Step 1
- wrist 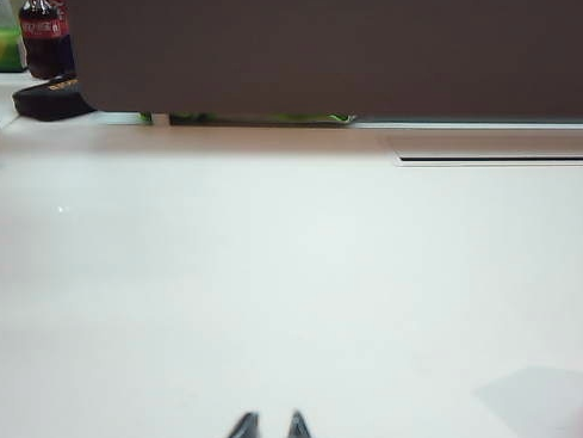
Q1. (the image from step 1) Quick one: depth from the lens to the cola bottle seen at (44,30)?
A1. About 36.9 in

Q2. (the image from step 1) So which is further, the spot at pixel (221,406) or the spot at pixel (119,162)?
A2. The spot at pixel (119,162)

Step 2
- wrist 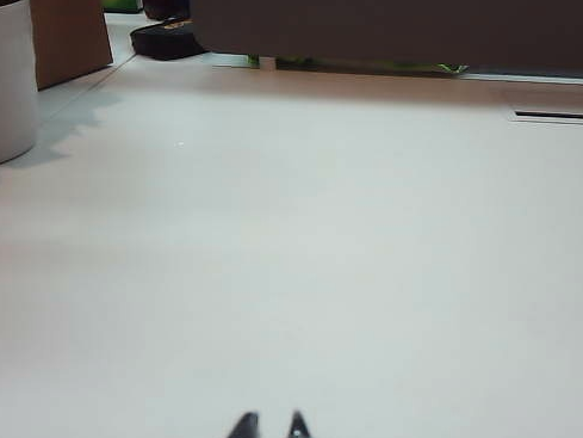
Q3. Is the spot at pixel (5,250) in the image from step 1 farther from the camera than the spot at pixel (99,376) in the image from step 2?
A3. Yes

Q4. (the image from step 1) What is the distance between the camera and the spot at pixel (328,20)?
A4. About 27.5 in

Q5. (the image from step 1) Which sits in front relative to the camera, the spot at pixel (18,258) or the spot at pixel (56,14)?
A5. The spot at pixel (18,258)

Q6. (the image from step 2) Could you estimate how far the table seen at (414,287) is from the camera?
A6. About 13.9 in

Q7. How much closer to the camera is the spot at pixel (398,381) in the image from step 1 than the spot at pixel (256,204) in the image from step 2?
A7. 4.4 in

